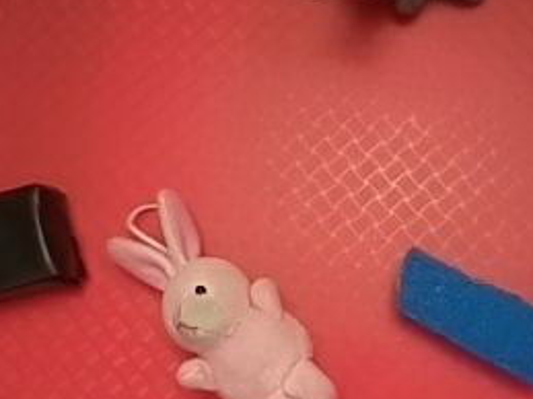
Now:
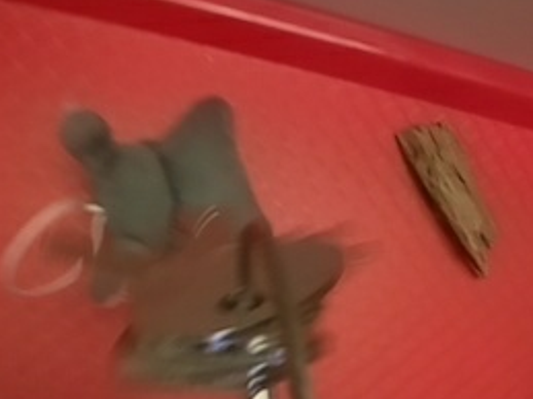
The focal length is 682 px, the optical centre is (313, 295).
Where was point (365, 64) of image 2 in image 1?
out of view
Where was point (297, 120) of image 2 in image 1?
out of view
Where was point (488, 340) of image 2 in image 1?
out of view
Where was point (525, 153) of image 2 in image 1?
out of view
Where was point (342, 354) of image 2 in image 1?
out of view
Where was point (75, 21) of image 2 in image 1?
out of view
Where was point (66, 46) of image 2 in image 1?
out of view
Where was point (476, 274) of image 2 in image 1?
out of view
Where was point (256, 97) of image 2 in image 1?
out of view
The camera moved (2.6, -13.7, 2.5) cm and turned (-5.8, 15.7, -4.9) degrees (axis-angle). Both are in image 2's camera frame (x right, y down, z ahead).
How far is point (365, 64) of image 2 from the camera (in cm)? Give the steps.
Match in image 1: out of view, so can't triangulate
Depth by eye ≈ 26.5 cm
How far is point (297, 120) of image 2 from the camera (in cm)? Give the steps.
Match in image 1: out of view, so can't triangulate
Depth by eye ≈ 26.9 cm
